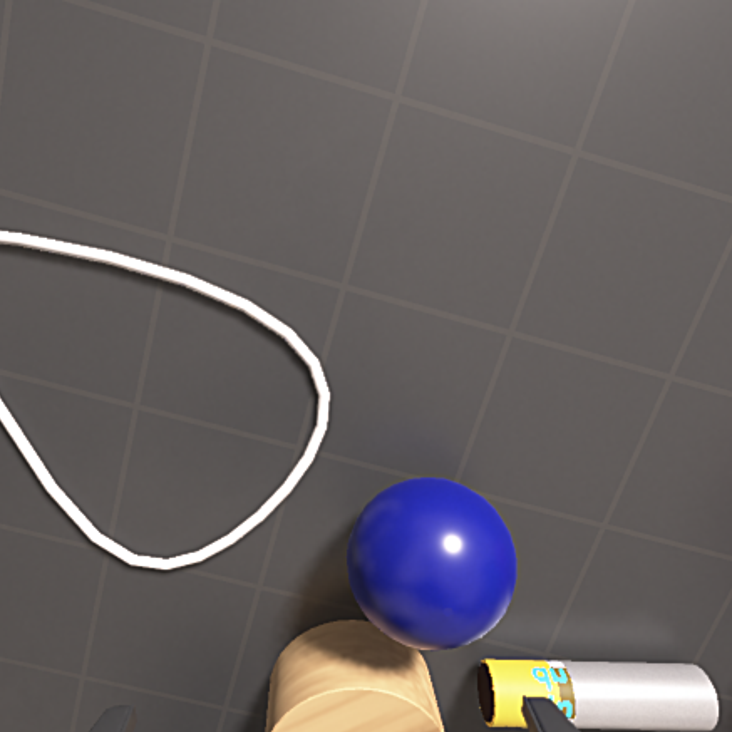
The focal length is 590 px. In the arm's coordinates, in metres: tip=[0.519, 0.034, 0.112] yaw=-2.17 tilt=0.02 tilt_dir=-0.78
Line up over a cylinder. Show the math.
Cylinder: pixel (352, 721)
Going straight down, the gripper lands at: (323, 563)
Error right in the picture ≈ 0.007 m
Error up in the picture ≈ -0.029 m
Picture right, in the arm's axes = (cos(yaw), sin(yaw)) = (cos(-2.17), sin(-2.17)) = (-0.564, -0.826)
Picture up, in the arm's axes = (-sin(yaw), cos(yaw)) = (0.826, -0.564)
Move = error right * picture right + error up * picture up = 0.007 * (-0.564, -0.826) + (-0.029) * (0.826, -0.564) = (-0.028, 0.011) m
New position = tip + move = (0.519, 0.034) + (-0.028, 0.011) = (0.491, 0.045) m
Length of the move = sqrt((-0.028)^2 + 0.011^2) = 0.030 m
Lined up before the move (within 0.02 m)? 0.030 >= 0.02, so no
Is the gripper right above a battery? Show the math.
Battery: pixel (600, 694)
Going straight down, the gripper lands at: (323, 563)
Error right in the picture ≈ 0.079 m
Error up in the picture ≈ -0.034 m
Picture right, in the arm's axes = (cos(yaw), sin(yaw)) = (cos(-2.17), sin(-2.17)) = (-0.564, -0.826)
Picture up, in the arm's axes = (-sin(yaw), cos(yaw)) = (0.826, -0.564)
Move = error right * picture right + error up * picture up = 0.079 * (-0.564, -0.826) + (-0.034) * (0.826, -0.564) = (-0.073, -0.046) m
New position = tip + move = (0.519, 0.034) + (-0.073, -0.046) = (0.446, -0.012) m
Length of the move = sqrt((-0.073)^2 + (-0.046)^2) = 0.086 m
Lined up (within 0.02 m)? 0.086 >= 0.02, so no
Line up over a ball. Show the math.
Ball: pixel (431, 563)
Going straight down, the gripper lands at: (323, 563)
Error right in the picture ≈ 0.024 m
Error up in the picture ≈ 0.024 m
Picture right, in the arm's axes = (cos(yaw), sin(yaw)) = (cos(-2.17), sin(-2.17)) = (-0.564, -0.826)
Picture up, in the arm's axes = (-sin(yaw), cos(yaw)) = (0.826, -0.564)
Move = error right * picture right + error up * picture up = 0.024 * (-0.564, -0.826) + 0.024 * (0.826, -0.564) = (0.006, -0.033) m
New position = tip + move = (0.519, 0.034) + (0.006, -0.033) = (0.525, 0.001) m
Length of the move = sqrt(0.006^2 + (-0.033)^2) = 0.034 m
Lined up before the move (within 0.02 m)? 0.034 >= 0.02, so no
